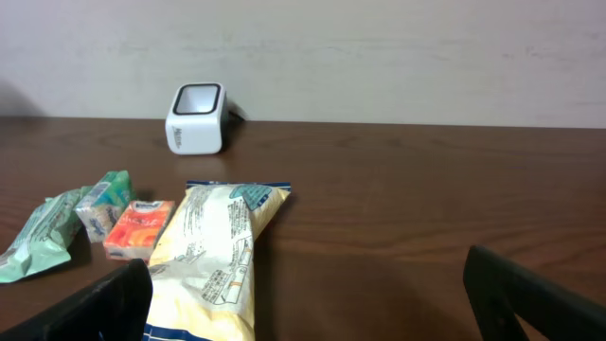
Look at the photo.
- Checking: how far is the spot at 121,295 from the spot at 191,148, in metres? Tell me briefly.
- The spot at 121,295 and the spot at 191,148 sit about 0.449m from each other.
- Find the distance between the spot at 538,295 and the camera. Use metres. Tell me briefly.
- The depth of the spot at 538,295 is 0.065m.
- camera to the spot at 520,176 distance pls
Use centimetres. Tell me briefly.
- The distance from the camera to the spot at 520,176 is 43.4cm.
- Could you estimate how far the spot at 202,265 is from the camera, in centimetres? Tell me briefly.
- The distance from the camera to the spot at 202,265 is 25.4cm.
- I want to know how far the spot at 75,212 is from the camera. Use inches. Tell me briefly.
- The range from the camera to the spot at 75,212 is 13.3in.
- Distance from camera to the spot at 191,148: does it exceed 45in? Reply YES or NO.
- NO.
